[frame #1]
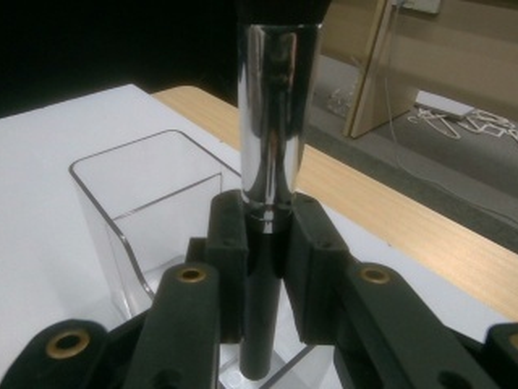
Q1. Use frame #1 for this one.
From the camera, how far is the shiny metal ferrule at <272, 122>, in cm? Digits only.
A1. 6.4

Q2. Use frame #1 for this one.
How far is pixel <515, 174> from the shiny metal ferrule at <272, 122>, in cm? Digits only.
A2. 204.8

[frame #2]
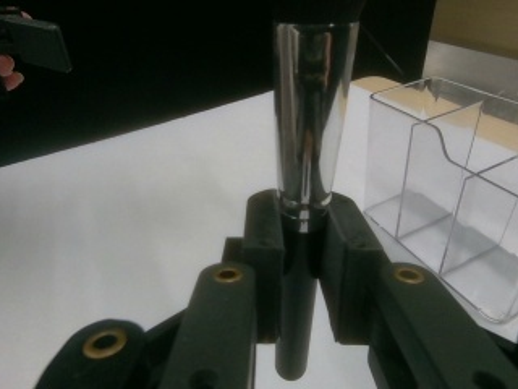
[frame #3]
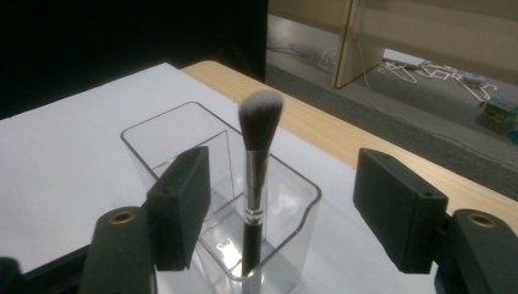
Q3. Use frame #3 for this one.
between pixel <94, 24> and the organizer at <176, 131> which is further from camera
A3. pixel <94, 24>

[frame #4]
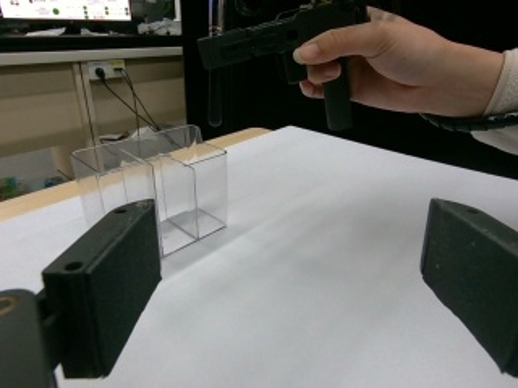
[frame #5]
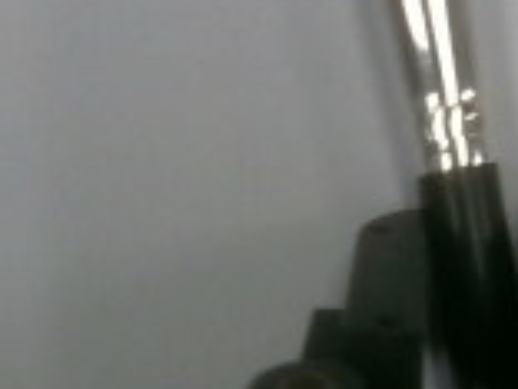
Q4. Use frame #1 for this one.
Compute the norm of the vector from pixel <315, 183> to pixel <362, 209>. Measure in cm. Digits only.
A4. 5.4

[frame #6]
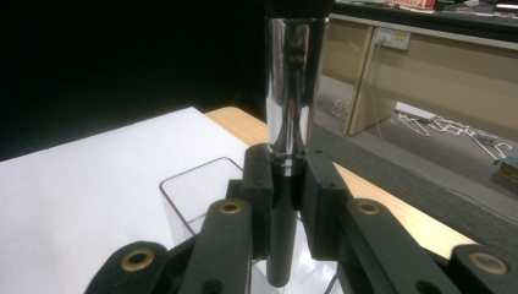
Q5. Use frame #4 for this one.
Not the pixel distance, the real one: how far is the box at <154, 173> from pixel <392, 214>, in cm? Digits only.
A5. 28.5

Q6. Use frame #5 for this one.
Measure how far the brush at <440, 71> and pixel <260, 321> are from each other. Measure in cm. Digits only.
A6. 4.7

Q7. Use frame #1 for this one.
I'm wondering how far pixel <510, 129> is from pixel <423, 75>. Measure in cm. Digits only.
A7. 93.3

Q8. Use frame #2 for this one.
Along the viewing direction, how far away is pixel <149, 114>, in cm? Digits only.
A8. 66.4

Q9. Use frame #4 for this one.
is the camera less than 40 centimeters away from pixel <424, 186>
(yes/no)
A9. no

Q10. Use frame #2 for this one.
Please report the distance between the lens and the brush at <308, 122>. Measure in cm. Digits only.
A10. 6.2

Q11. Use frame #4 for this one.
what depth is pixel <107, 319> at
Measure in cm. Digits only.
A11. 7.3

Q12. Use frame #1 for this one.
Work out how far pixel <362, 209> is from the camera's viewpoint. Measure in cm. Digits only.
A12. 34.7

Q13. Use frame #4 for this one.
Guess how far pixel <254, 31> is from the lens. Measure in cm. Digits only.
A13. 27.9

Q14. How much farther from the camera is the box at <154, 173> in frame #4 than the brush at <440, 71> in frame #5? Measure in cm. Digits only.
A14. 19.3

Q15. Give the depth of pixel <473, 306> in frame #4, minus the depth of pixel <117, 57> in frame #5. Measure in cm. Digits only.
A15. -3.7

